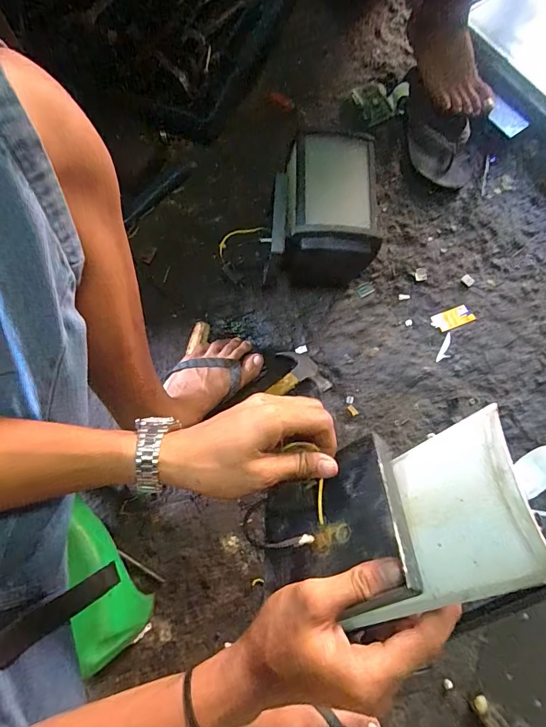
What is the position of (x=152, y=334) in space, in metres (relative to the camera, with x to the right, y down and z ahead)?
(-0.208, -0.049, 0.707)

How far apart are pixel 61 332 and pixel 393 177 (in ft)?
2.255

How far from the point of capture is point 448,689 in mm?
579

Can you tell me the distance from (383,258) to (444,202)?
16.6cm

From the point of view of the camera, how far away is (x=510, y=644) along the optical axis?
57.3 centimetres

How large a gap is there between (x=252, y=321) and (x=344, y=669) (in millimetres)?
546

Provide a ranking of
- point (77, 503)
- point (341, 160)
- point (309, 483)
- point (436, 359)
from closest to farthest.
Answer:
point (309, 483)
point (77, 503)
point (341, 160)
point (436, 359)

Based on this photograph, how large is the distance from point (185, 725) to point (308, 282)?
0.594 metres

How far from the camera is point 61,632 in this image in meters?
0.358

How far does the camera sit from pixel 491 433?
26.8 cm

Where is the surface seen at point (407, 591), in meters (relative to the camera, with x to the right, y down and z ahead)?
(0.084, 0.144, 0.258)

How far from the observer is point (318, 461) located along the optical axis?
1.082 feet

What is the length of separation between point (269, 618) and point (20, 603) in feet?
0.724

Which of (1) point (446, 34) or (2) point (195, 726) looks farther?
(1) point (446, 34)

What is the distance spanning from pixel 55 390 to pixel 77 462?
60 millimetres

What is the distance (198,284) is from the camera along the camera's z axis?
2.356 feet

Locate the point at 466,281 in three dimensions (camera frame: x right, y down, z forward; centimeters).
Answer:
(34.5, -14.7, 73.4)

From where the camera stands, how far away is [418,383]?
0.690 m

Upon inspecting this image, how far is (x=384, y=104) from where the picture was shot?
808 millimetres

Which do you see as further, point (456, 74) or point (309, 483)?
point (456, 74)

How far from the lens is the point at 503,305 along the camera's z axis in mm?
723

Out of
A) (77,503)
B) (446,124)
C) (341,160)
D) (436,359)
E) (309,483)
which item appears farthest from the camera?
(446,124)

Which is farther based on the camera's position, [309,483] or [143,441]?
[309,483]
